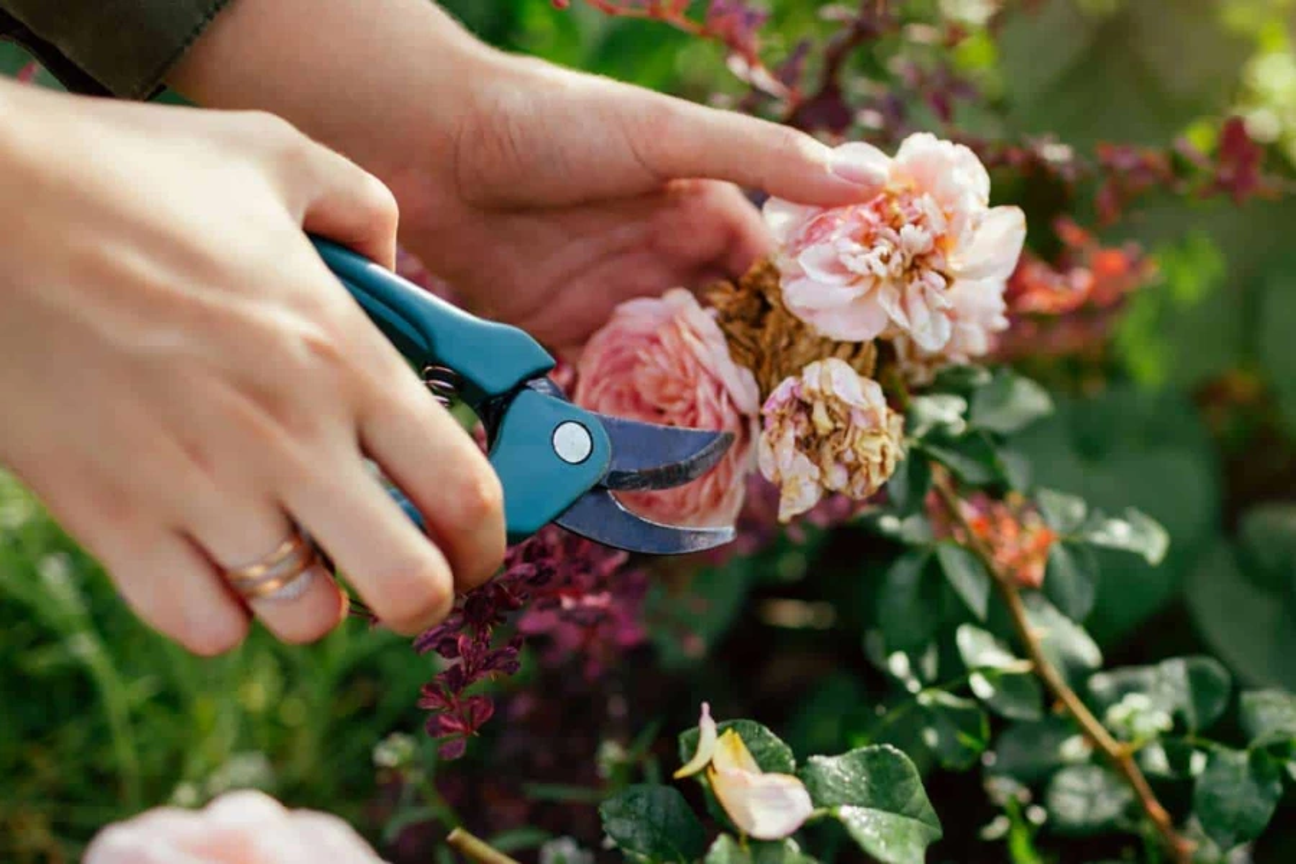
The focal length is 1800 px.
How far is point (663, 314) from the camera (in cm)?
54.5
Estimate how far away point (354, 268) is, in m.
0.45
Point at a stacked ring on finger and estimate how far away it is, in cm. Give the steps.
Position in the image: (278, 570)
Endpoints: (236, 591), (318, 552)
Size in pixels = sqrt((318 - 236)**2 + (591 - 552)**2) = 91 px
True size ~ 2.0 cm
Distance from the camera = focal length * true size / size in pixels = 1800 * 2.0 / 91 = 39.6 cm
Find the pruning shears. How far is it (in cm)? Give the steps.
Position in the image: (536, 421)
Endpoints: (311, 239), (709, 547)
Size in pixels = sqrt((709 - 311)**2 + (547 - 239)**2) = 503 px
True size ~ 13.2 cm
Distance from the camera = focal length * true size / size in pixels = 1800 * 13.2 / 503 = 47.2 cm
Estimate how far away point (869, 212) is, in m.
0.51
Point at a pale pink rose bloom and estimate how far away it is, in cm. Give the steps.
Position in the image: (897, 248)
Endpoints: (785, 291), (1015, 208)
Size in pixels = sqrt((1015 - 785)**2 + (291 - 208)**2) = 245 px
True size ~ 6.8 cm
Distance from the camera = focal length * true size / size in pixels = 1800 * 6.8 / 245 = 50.0 cm
